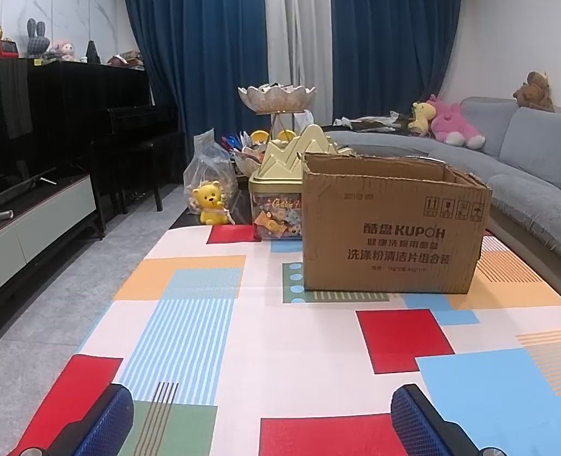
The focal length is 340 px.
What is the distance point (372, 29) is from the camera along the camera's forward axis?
99.23 inches

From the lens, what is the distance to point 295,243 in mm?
562

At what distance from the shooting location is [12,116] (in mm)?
1294

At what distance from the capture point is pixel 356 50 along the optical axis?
2.60 metres

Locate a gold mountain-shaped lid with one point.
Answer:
[296,157]

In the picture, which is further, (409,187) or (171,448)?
(409,187)

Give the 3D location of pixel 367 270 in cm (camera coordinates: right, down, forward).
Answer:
(10.7, 5.0, 40.0)

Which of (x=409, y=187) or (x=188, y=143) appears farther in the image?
(x=188, y=143)

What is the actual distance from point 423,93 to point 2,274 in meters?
3.23

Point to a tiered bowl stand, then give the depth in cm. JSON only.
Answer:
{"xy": [277, 98], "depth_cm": 74.8}

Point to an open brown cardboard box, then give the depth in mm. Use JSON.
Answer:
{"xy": [394, 229], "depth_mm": 377}

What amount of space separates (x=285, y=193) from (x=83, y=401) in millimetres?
416

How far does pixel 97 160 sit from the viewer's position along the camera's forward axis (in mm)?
1698

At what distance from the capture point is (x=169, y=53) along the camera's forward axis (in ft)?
8.31

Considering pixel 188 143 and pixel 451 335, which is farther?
pixel 188 143

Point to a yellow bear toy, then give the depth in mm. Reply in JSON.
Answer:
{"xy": [210, 203], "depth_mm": 640}

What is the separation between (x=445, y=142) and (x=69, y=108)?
2.46 metres

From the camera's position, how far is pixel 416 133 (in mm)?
2457

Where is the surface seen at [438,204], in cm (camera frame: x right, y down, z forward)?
(18.2, -3.4, 36.0)

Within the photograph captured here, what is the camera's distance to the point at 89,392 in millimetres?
253

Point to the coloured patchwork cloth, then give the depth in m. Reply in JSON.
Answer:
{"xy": [299, 359], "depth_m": 0.303}

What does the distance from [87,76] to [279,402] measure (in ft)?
7.30
